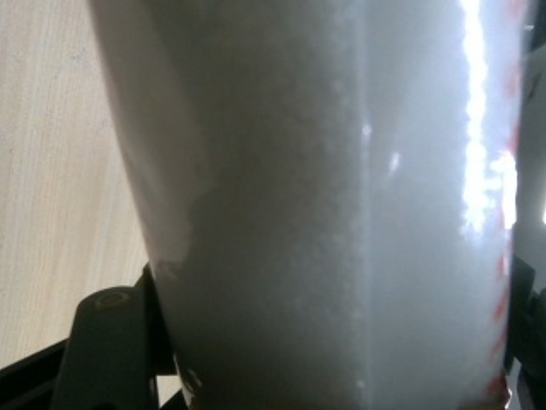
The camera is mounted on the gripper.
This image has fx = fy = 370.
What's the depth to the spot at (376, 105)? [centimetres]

4.9 cm

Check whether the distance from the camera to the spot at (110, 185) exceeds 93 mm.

yes

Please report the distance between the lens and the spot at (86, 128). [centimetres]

20.0 cm

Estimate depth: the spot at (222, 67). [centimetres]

4.9 cm

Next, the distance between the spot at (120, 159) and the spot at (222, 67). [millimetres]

200 mm

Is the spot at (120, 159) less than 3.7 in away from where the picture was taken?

no

